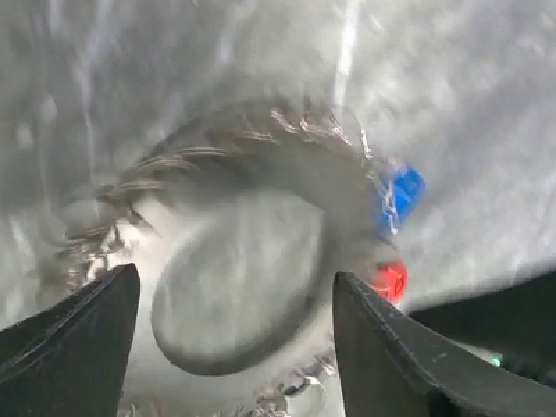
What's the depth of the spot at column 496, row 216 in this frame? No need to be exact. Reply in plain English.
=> It's 0.36 m away.
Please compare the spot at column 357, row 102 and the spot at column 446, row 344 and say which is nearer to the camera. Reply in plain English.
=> Looks like the spot at column 446, row 344.
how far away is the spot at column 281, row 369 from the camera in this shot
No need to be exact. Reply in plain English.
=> I'd estimate 0.28 m.
